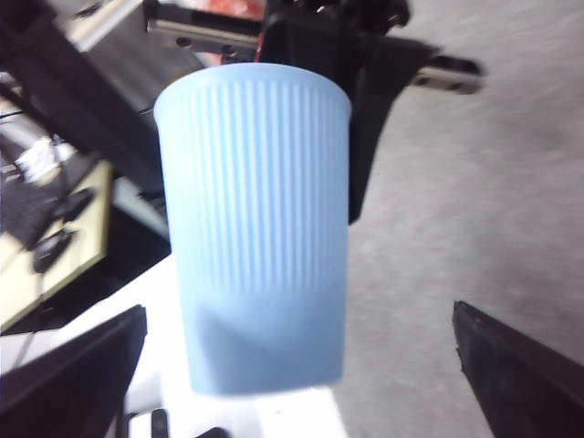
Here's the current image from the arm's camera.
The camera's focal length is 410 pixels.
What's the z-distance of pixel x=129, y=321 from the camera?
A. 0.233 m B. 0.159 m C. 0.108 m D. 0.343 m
C. 0.108 m
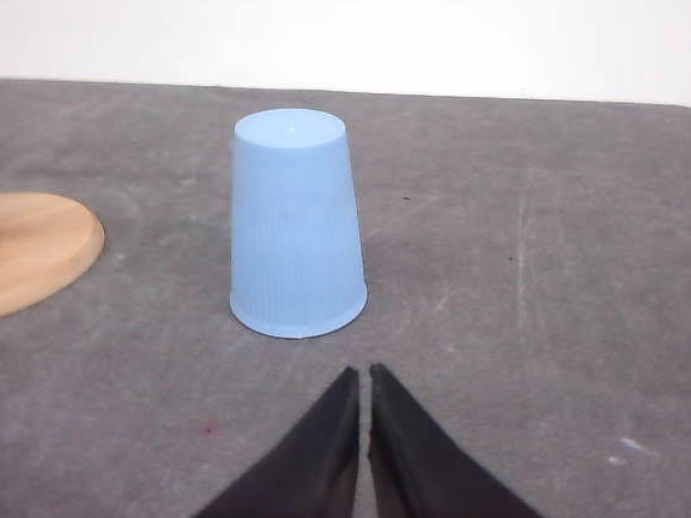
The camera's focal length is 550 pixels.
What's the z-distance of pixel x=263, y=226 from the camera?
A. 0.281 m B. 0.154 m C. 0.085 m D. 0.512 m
A. 0.281 m
